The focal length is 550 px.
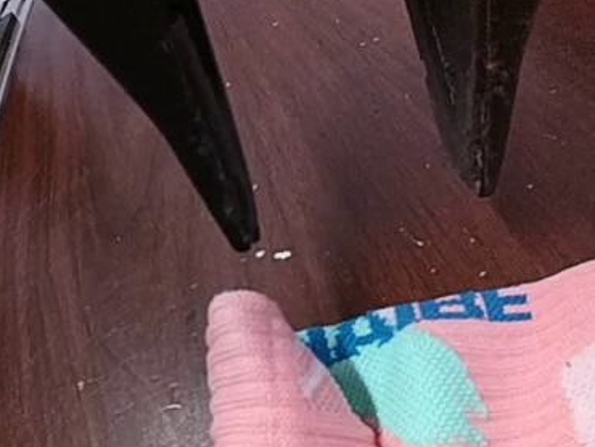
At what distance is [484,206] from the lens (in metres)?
0.14

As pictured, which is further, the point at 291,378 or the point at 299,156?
the point at 299,156

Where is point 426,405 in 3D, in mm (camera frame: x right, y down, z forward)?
(25, 34, 97)

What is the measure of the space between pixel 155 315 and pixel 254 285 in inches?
1.24

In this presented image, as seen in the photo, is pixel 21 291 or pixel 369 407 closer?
pixel 369 407

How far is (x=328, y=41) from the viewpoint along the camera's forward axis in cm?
22.5

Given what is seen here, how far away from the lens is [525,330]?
109 mm

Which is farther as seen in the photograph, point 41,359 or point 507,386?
point 41,359

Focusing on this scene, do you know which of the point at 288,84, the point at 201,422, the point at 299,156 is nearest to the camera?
the point at 201,422

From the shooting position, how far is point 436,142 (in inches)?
6.49

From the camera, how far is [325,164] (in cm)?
17.3

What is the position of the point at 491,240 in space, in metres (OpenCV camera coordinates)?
(0.050, 0.004, 0.135)

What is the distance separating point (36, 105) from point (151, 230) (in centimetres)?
16.4

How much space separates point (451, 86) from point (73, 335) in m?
0.13

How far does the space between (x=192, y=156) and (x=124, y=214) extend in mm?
102

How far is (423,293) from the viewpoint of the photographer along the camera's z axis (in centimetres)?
13.1

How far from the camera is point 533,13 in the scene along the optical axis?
0.09 metres

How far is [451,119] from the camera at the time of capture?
114 millimetres

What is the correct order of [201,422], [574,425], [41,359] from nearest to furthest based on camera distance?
[574,425]
[201,422]
[41,359]

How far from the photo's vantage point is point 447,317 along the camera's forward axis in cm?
11.1

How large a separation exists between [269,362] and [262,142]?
0.11 metres

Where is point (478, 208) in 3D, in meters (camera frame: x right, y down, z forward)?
(0.049, -0.005, 0.144)
